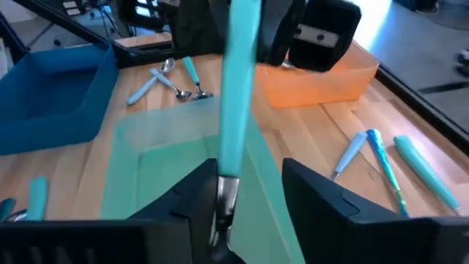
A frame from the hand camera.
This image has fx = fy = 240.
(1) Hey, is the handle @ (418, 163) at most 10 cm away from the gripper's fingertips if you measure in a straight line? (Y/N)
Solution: N
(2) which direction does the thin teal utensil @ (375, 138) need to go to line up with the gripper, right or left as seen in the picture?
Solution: left
